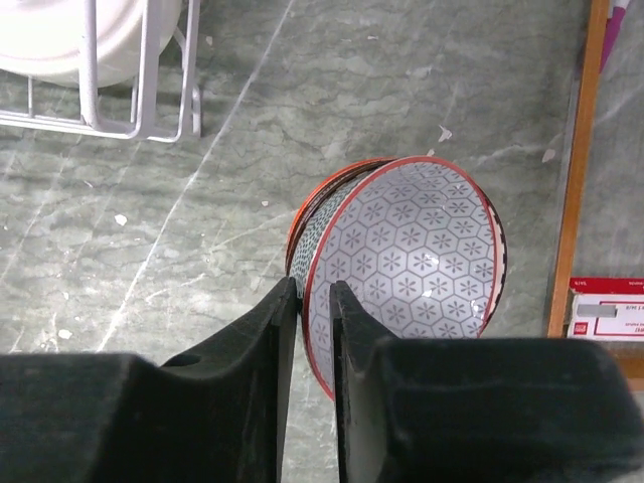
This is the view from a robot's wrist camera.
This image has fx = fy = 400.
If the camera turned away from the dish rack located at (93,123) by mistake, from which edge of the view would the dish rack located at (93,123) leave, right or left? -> left
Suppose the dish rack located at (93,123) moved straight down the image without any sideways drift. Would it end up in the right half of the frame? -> no
